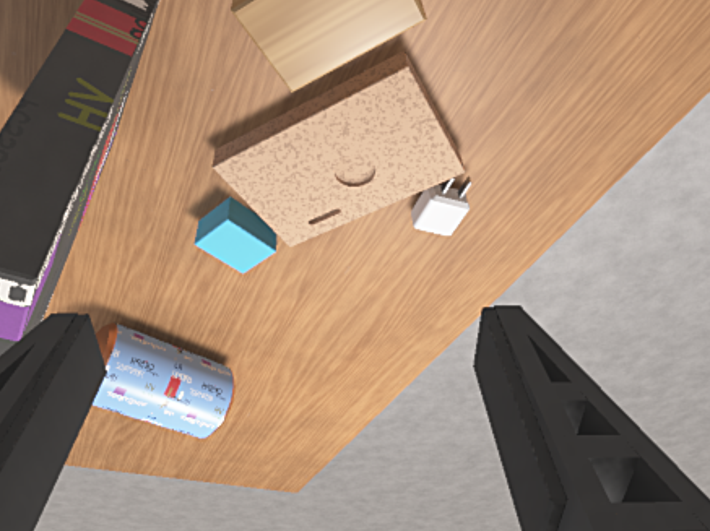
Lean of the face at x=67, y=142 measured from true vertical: 0 degrees
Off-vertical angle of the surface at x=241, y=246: 90 degrees
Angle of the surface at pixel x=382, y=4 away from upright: 90 degrees
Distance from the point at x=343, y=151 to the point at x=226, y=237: 10 cm
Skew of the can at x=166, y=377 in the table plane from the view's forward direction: 44 degrees
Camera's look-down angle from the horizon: 40 degrees
